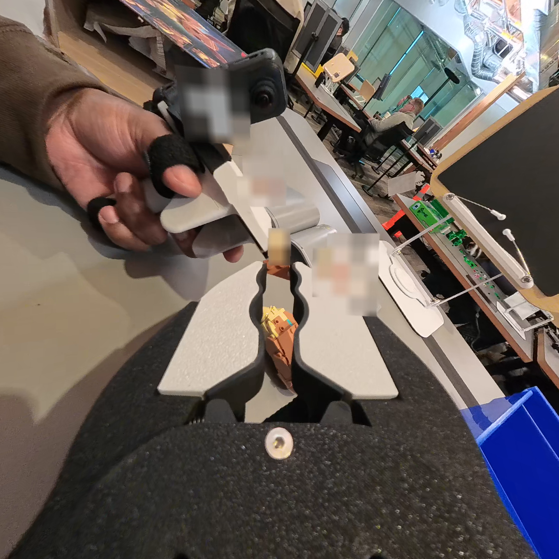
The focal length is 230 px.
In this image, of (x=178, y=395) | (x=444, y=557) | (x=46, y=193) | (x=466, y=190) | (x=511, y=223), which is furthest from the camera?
(x=466, y=190)

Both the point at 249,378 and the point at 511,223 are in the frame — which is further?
the point at 511,223

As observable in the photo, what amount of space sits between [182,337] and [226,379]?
0.024m

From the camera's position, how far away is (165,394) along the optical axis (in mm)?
63

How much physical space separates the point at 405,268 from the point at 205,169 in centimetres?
54.0

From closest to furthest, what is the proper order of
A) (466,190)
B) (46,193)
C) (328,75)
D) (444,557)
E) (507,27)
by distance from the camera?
(444,557) < (46,193) < (466,190) < (328,75) < (507,27)

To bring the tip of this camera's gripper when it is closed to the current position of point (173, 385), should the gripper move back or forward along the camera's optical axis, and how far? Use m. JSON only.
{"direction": "back", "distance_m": 0.080}

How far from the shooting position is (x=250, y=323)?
0.085 meters

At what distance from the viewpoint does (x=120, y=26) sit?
352mm

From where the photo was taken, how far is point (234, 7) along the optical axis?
1.599 meters

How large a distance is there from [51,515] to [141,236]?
17.3 centimetres

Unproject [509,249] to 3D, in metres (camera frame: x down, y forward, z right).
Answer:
(-0.053, 0.415, 0.407)

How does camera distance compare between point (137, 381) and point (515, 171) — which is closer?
point (137, 381)

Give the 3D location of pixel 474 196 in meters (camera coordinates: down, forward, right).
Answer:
(-0.156, 0.443, 0.369)

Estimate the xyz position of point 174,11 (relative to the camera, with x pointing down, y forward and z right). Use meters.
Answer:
(-0.461, 0.403, -0.180)

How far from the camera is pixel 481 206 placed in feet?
1.433

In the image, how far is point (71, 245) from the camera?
0.189 meters

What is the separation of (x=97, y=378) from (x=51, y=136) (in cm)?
17.1

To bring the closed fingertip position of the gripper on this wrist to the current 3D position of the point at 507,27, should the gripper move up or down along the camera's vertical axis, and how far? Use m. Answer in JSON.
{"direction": "up", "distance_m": 4.273}

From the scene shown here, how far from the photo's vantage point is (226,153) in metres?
0.141

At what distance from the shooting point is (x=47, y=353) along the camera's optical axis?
0.482 feet

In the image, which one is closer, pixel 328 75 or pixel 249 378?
pixel 249 378

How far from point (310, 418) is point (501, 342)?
1.875 meters

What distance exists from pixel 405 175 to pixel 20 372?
467.0 centimetres

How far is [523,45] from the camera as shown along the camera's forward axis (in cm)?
394.8

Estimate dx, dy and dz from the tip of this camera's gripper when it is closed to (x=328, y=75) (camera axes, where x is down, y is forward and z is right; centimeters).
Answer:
(-213.6, 231.8, 51.8)

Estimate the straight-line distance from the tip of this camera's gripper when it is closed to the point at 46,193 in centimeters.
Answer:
21.7
